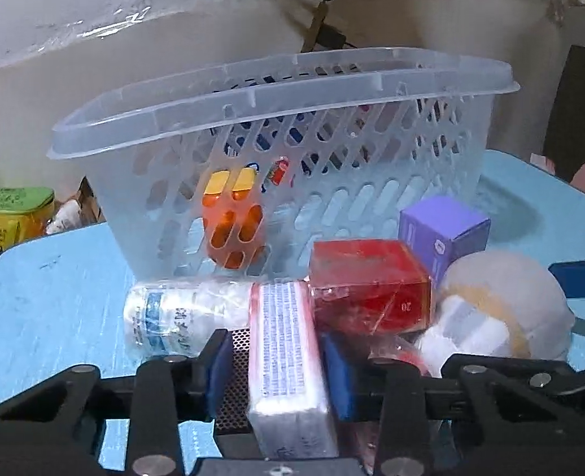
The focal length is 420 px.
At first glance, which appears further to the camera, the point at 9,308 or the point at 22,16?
the point at 22,16

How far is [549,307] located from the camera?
0.152m

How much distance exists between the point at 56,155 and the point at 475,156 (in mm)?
244

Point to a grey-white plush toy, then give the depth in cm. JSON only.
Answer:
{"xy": [497, 302], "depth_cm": 15.3}

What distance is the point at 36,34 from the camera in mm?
802

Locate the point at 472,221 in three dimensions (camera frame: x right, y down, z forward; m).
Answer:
(0.097, -0.009, 0.213)

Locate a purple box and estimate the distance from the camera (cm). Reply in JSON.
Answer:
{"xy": [443, 229], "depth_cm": 20.7}

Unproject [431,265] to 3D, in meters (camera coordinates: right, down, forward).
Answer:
(0.073, 0.015, 0.214)

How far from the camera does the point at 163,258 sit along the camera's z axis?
0.765ft

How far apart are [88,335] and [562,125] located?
132.6cm

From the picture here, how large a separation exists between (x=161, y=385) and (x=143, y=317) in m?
0.114

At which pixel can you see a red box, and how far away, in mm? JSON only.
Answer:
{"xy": [367, 290], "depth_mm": 158}

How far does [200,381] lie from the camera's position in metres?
0.100

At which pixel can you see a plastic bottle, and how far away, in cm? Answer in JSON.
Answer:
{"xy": [180, 314], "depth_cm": 19.1}

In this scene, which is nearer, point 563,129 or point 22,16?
point 22,16

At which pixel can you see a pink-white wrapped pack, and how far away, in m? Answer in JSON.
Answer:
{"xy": [286, 353], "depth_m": 0.132}

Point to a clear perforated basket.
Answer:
(277, 111)

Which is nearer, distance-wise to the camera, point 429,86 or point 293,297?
point 293,297

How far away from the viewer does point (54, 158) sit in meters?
0.187

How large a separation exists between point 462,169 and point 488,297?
117 mm

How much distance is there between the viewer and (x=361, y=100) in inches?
7.70

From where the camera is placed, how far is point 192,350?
0.620 ft

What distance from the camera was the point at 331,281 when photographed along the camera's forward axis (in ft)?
0.532
